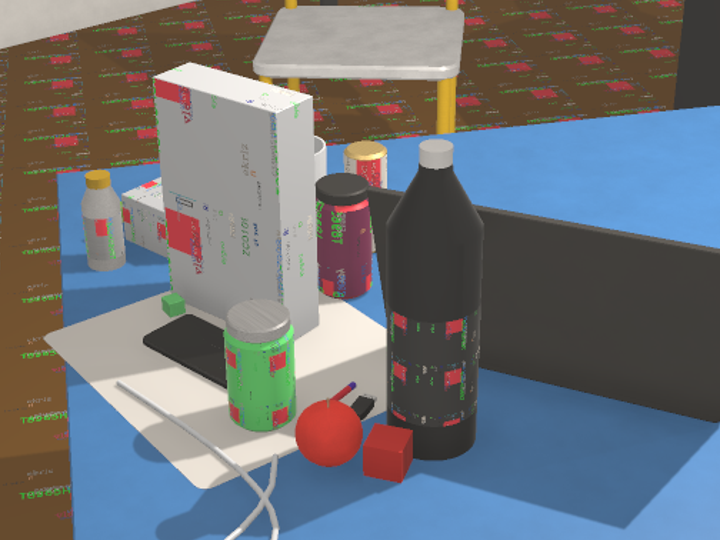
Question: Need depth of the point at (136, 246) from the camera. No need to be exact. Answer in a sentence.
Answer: I'd estimate 1.7 metres.

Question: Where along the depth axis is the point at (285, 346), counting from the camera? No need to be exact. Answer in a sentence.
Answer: The camera is 1.3 metres from the point at (285, 346).

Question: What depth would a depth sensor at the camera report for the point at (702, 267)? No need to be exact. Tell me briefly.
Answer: Maybe 1.2 metres.

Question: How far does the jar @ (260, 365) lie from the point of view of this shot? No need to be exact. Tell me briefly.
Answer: Somewhere near 1.3 metres.

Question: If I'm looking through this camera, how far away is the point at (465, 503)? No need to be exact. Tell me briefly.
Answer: Roughly 1.2 metres from the viewpoint.

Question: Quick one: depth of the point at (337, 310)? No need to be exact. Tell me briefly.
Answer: Estimated at 1.5 metres.

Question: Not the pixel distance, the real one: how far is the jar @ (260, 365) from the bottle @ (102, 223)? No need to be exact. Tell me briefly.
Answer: Roughly 0.4 metres.

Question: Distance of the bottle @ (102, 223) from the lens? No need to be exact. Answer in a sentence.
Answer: Its depth is about 1.6 metres.

